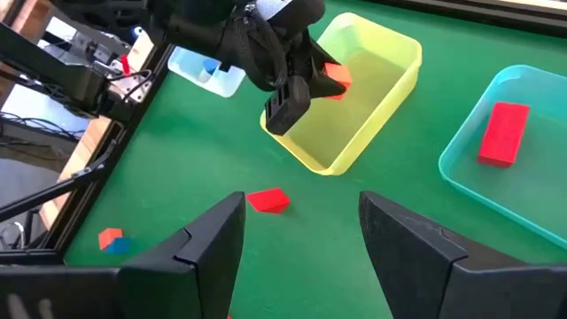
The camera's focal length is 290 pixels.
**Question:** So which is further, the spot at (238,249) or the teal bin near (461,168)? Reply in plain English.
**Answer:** Between the spot at (238,249) and the teal bin near (461,168), the one lying at greater depth is the teal bin near (461,168).

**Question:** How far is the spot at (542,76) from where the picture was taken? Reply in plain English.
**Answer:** The scene depth at the spot at (542,76) is 265 mm.

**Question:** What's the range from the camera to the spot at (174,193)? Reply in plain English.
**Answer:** The distance from the camera to the spot at (174,193) is 542 mm.

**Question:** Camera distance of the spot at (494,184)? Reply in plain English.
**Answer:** The depth of the spot at (494,184) is 315 mm.

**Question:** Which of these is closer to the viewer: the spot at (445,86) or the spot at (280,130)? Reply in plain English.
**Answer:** Between the spot at (445,86) and the spot at (280,130), the one that comes first in depth is the spot at (280,130).

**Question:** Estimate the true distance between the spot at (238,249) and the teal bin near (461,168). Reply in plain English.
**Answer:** The spot at (238,249) and the teal bin near (461,168) are 331 mm apart.

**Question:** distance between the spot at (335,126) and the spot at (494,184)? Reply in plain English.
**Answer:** In the real scene, the spot at (335,126) and the spot at (494,184) are separated by 206 mm, point to point.

